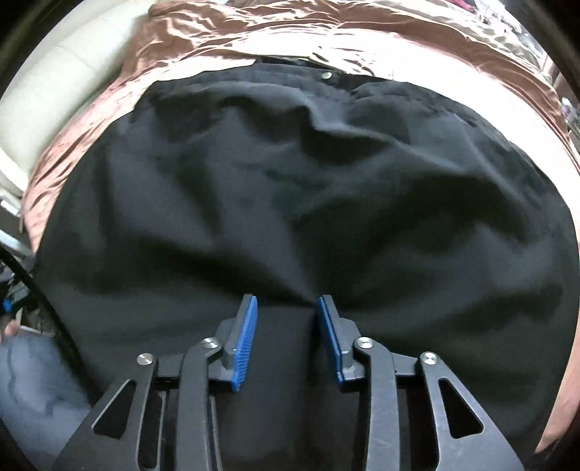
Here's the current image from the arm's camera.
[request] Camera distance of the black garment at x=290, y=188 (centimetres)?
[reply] About 14.3 centimetres
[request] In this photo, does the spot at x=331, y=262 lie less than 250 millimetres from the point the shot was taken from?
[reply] Yes
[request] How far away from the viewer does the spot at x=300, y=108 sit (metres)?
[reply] About 0.153 metres
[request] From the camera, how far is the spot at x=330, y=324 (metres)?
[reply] About 0.091 metres
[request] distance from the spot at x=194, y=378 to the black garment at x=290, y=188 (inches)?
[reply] About 4.7 inches
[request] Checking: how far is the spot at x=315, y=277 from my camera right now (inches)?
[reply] About 5.0 inches
